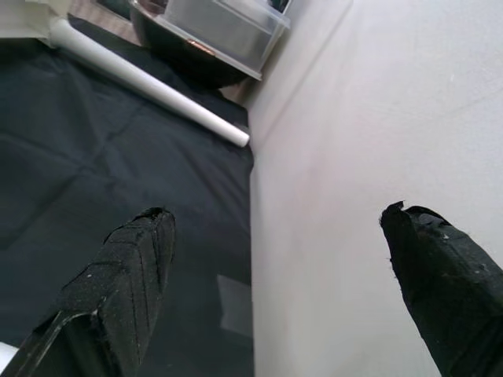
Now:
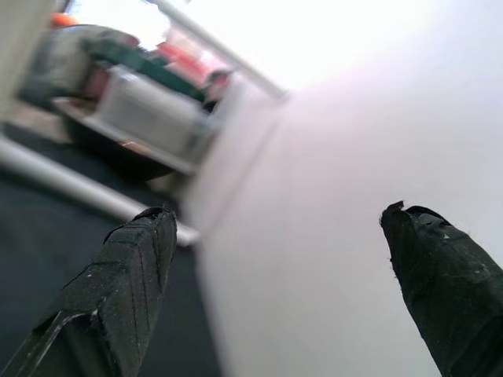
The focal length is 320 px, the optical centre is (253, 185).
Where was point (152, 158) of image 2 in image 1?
[217, 61]
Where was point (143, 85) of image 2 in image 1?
out of view
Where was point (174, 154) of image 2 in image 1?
[241, 57]
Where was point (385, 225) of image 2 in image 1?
on the gripper
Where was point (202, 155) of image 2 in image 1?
[269, 58]
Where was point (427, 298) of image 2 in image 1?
on the gripper
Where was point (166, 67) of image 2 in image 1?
out of view
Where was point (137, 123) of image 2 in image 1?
[204, 22]
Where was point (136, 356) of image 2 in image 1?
on the gripper
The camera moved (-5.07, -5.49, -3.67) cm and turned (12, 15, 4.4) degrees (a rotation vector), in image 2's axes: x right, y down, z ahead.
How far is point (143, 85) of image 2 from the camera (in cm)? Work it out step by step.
In image 1: out of view, so can't triangulate
Depth by eye ≈ 77.6 cm
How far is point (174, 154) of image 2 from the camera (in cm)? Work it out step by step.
In image 1: (241, 57)
Lens distortion: small
Without the rotation = (241, 57) rotated by (-12, -15, -4.4) degrees = (150, 130)
Parallax in x = 150 − 174 = -24 px
Pixels from centre = 150 − 253 = -103 px
Depth = (focal length × move right − pixels from centre × move ahead) ÷ parallax = (320 × (-5.07) − (-103) × (-3.67)) ÷ (-24) = (-1622.4 − 378.01) ÷ (-24) = -2000.41 ÷ (-24) = 83.4 cm
